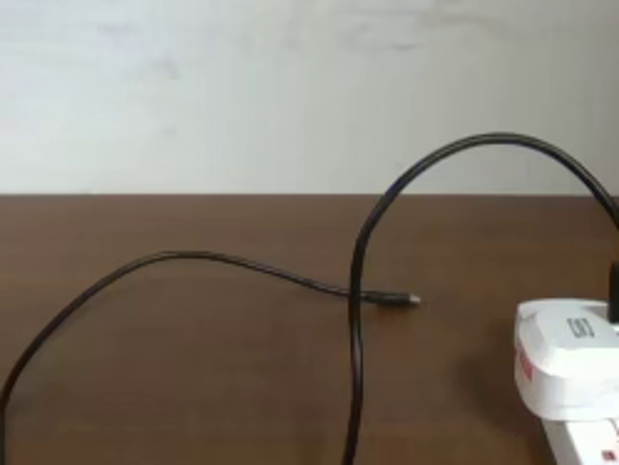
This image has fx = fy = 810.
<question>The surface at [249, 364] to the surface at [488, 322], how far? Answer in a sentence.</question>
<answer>I get 0.141 m.</answer>
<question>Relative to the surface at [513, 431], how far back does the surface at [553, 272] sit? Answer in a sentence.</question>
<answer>My estimate is 0.141 m.</answer>
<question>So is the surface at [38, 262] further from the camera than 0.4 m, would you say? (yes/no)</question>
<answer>yes</answer>
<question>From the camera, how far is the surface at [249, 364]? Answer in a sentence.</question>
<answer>The depth is 0.428 m.</answer>
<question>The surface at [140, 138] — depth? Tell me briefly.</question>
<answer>Estimated at 0.613 m.</answer>
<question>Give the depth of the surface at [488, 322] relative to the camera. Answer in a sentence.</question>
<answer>The depth is 0.464 m.</answer>
